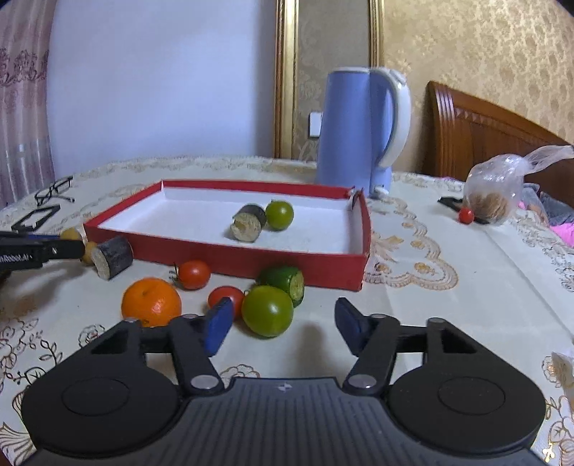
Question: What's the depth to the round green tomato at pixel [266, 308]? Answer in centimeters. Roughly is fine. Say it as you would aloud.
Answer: Sixteen centimetres

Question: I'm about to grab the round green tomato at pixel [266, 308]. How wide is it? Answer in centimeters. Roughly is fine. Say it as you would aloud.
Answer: Three centimetres

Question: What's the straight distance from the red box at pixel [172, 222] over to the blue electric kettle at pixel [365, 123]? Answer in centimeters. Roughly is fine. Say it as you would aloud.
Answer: Thirty-four centimetres

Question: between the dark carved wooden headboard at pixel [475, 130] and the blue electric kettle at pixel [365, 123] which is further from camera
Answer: The dark carved wooden headboard

